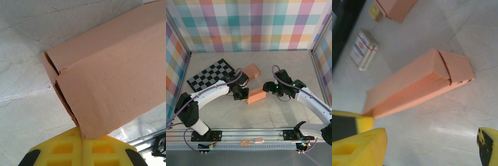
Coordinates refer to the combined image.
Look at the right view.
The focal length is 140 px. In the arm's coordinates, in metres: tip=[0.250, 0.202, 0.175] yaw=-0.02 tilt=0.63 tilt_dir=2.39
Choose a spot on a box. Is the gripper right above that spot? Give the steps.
Box: at (420, 83)
Going straight down, the gripper lands at: (476, 98)
Gap right in the image: about -0.033 m
Gap up in the image: about 0.032 m
Image right, in the arm's axes = (cos(yaw), sin(yaw)) = (cos(-0.02), sin(-0.02)) = (1.000, -0.020)
Image up, in the arm's axes = (-sin(yaw), cos(yaw)) = (0.020, 1.000)
Move = gap right * image right + gap up * image up = -0.033 * (1.000, -0.020) + 0.032 * (0.020, 1.000) = (-0.032, 0.033) m
Goal = tip + move = (0.250, 0.202) + (-0.032, 0.033) = (0.218, 0.235) m
Distance to move = sqrt((-0.032)^2 + 0.033^2) = 0.046 m
Lined up (within 0.02 m)? 0.046 >= 0.02, so no
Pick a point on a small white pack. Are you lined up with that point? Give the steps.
Small white pack: at (363, 49)
Going straight down, the gripper lands at: (476, 98)
Gap right in the image: about -0.267 m
Gap up in the image: about 0.108 m
Image right, in the arm's axes = (cos(yaw), sin(yaw)) = (cos(-0.02), sin(-0.02)) = (1.000, -0.020)
Image up, in the arm's axes = (-sin(yaw), cos(yaw)) = (0.020, 1.000)
Move = gap right * image right + gap up * image up = -0.267 * (1.000, -0.020) + 0.108 * (0.020, 1.000) = (-0.265, 0.113) m
Goal = tip + move = (0.250, 0.202) + (-0.265, 0.113) = (-0.015, 0.315) m
Distance to move = sqrt((-0.265)^2 + 0.113^2) = 0.288 m
Lined up (within 0.02 m)? 0.288 >= 0.02, so no
